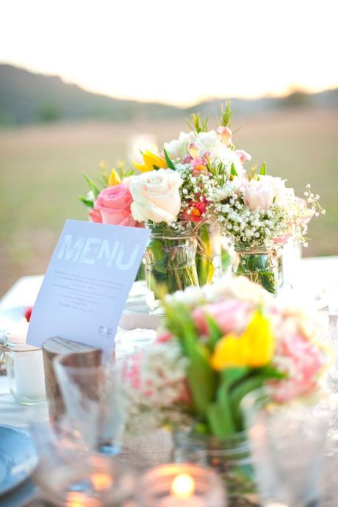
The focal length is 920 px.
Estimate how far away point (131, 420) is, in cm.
99.7
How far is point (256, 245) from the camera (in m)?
1.357
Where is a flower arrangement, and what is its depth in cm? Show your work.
Position in the image: (199, 206)
Endpoints: (80, 197), (307, 225)
Span in the image = sqrt((307 - 80)^2 + (225 - 197)^2) = 229 px
Actual span: about 34.4 cm
Distance = focal length * actual span / span in the image = 920 * 34.4 / 229 = 138.2 cm
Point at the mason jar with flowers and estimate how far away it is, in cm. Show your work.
Position in the image: (261, 223)
Endpoints: (263, 164), (267, 290)
Span in the image = sqrt((267 - 263)^2 + (290 - 164)^2) = 126 px
Actual span: about 18.6 cm
Distance = focal length * actual span / span in the image = 920 * 18.6 / 126 = 135.8 cm
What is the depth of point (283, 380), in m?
0.960
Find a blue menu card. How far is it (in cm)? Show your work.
Position in the image: (87, 283)
Endpoints: (39, 346), (120, 227)
Span in the image = sqrt((120 - 39)^2 + (346 - 227)^2) = 144 px
Actual span: about 19.3 cm
Distance = focal length * actual span / span in the image = 920 * 19.3 / 144 = 123.3 cm
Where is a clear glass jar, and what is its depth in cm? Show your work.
Position in the image: (169, 263)
Endpoints: (156, 313), (187, 225)
Span in the image = sqrt((187 - 156)^2 + (313 - 225)^2) = 93 px
Actual span: about 14.3 cm
Distance = focal length * actual span / span in the image = 920 * 14.3 / 93 = 141.5 cm
